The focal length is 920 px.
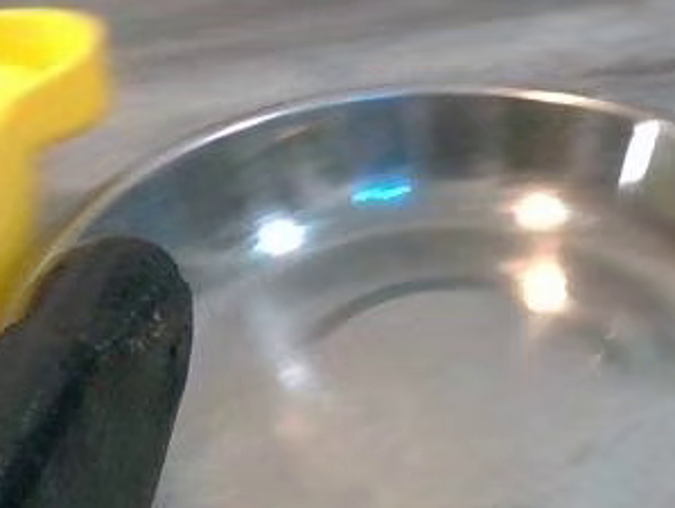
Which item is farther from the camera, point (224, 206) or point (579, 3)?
point (579, 3)

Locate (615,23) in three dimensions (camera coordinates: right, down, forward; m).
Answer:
(0.106, -0.088, 0.339)

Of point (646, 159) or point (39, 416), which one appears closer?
point (39, 416)

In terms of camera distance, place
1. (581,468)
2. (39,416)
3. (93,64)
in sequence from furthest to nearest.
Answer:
(93,64) > (581,468) > (39,416)

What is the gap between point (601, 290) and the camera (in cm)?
19.9

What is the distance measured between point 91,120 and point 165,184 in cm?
2.1

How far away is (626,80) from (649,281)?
0.403ft

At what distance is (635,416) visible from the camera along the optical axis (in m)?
0.175

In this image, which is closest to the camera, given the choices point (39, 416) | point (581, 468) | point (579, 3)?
point (39, 416)

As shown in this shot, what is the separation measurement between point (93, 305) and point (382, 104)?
148 mm

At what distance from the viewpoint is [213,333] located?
19.2 centimetres

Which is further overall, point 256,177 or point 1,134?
point 256,177

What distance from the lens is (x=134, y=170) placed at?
19.9 centimetres

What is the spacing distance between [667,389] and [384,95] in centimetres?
9.6

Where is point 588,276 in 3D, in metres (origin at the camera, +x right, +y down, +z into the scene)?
(0.056, 0.005, 0.203)

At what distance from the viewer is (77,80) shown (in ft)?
0.644

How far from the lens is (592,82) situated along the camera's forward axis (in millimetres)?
298

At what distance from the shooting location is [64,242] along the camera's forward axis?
0.184 m

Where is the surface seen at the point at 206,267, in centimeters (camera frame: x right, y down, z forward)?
(-2.7, 0.3, 19.8)

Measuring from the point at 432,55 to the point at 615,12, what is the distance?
0.081 m

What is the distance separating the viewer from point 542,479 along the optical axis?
0.167 m

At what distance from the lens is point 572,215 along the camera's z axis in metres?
0.213
